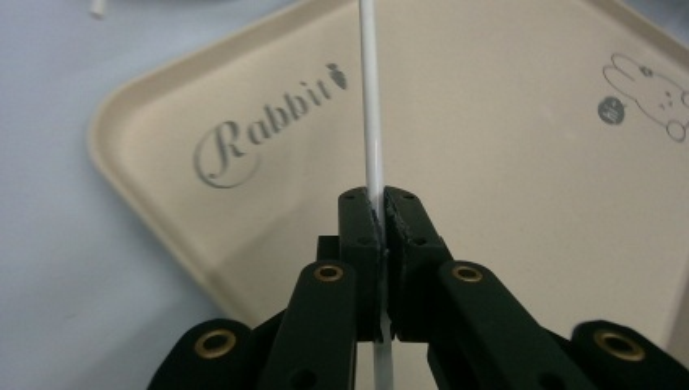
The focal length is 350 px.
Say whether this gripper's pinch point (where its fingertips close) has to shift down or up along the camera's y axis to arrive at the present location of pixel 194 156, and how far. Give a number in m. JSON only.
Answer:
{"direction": "up", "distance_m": 0.025}

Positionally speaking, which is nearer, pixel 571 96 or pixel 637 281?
pixel 637 281

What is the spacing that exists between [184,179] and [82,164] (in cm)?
4.4

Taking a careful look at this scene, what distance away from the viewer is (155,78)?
16.9cm

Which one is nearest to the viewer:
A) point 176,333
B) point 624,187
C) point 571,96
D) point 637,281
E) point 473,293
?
point 473,293

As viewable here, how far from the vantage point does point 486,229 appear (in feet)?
0.59

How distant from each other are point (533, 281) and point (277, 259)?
12.4cm

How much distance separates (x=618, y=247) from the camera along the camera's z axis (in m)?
0.19

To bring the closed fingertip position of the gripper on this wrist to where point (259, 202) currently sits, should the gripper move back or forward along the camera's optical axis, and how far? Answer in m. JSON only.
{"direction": "forward", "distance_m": 0.047}

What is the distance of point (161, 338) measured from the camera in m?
0.13

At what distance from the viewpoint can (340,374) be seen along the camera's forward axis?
1.93 inches

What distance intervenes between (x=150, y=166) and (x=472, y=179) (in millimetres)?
160

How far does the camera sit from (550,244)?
18.3 centimetres

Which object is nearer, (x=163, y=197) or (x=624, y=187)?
(x=163, y=197)

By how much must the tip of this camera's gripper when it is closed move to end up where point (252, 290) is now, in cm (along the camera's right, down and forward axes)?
(-4.7, 3.1, 2.9)

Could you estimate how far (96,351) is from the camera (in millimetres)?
124

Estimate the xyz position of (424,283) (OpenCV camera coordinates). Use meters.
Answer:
(0.018, 0.020, 0.079)

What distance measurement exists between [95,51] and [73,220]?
9.7cm

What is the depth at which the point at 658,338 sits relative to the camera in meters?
0.17

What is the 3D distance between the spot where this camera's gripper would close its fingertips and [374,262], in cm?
3.6

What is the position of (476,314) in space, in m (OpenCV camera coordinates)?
(0.023, 0.021, 0.061)

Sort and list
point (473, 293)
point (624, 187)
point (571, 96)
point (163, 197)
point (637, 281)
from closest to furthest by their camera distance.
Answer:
point (473, 293)
point (163, 197)
point (637, 281)
point (624, 187)
point (571, 96)

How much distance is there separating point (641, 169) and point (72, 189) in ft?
1.03

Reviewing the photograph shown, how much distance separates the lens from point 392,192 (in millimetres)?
109

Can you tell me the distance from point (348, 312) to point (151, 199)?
0.403 ft

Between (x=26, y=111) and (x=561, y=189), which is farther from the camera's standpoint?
(x=561, y=189)

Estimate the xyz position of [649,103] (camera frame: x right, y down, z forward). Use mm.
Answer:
(224, -68, 257)
